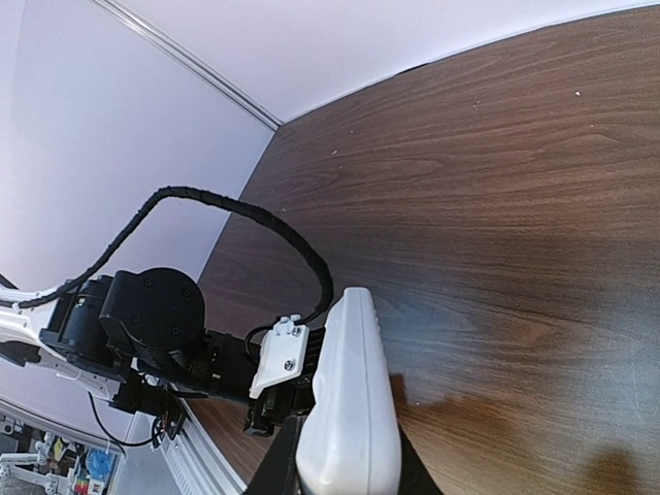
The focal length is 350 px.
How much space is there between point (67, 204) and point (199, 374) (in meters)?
0.678

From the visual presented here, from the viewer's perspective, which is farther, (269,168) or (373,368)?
(269,168)

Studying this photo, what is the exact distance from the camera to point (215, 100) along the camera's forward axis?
877 mm

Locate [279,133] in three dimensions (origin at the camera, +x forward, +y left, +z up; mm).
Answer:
(906, 148, 302)

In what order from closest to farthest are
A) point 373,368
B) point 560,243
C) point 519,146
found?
point 373,368
point 560,243
point 519,146

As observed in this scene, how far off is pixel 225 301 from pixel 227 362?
0.399m

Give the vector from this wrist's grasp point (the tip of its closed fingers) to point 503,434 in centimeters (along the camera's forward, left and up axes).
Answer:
(12.1, -12.4, -8.6)

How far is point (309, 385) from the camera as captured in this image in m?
0.229

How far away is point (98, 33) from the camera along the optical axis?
0.649 m

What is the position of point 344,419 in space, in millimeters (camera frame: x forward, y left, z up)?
(64, -2, -35)

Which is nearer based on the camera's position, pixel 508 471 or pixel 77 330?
pixel 508 471

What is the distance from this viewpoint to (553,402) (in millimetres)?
199

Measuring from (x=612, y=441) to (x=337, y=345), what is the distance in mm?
214

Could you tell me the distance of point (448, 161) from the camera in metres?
0.396

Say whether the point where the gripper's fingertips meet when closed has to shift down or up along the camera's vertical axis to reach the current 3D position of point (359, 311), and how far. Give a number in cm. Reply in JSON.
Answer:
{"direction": "up", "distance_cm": 3.0}

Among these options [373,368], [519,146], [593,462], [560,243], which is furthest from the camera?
[519,146]

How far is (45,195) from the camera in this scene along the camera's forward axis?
0.612 meters

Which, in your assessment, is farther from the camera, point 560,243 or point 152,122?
point 152,122

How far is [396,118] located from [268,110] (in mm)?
538

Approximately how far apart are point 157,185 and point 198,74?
1.085 ft

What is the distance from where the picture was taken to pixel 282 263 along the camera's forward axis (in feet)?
1.817

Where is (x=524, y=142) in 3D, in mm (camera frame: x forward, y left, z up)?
(323, -201, 109)

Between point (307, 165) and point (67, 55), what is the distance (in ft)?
2.297

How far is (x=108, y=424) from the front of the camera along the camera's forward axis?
2.282 feet

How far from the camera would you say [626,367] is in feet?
0.560

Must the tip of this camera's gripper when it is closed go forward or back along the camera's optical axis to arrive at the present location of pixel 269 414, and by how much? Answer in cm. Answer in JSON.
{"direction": "forward", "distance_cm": 15.4}

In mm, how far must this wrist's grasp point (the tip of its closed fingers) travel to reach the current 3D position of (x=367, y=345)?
27
